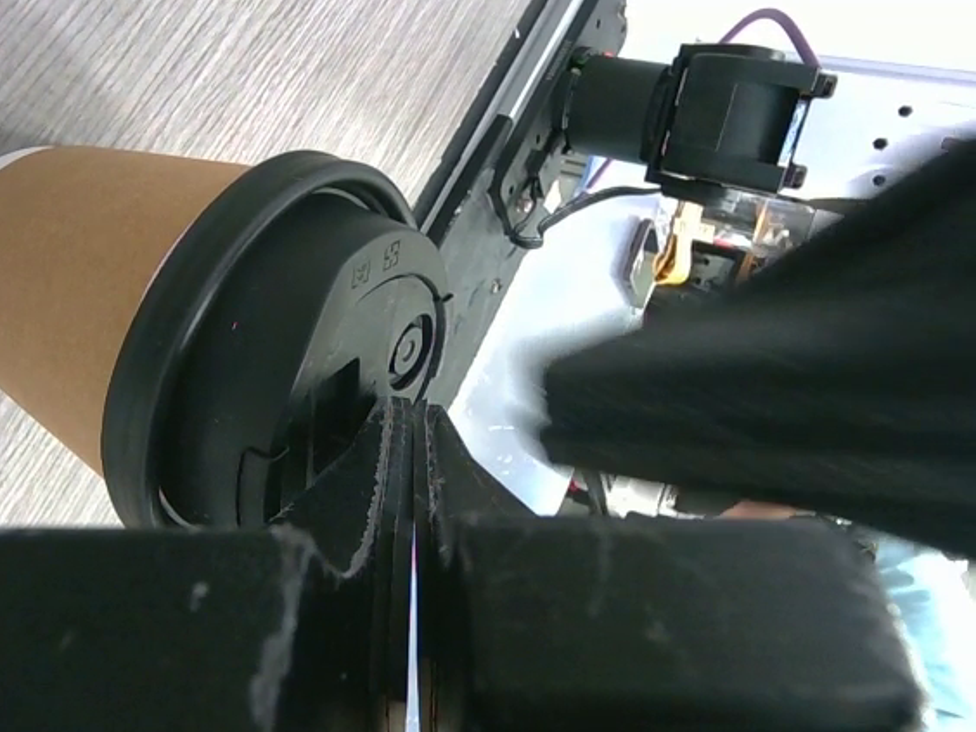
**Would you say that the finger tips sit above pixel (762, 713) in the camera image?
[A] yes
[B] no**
[A] yes

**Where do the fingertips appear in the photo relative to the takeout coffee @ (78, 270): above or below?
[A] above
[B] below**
[B] below

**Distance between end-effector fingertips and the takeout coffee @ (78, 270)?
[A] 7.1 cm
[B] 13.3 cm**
[A] 7.1 cm

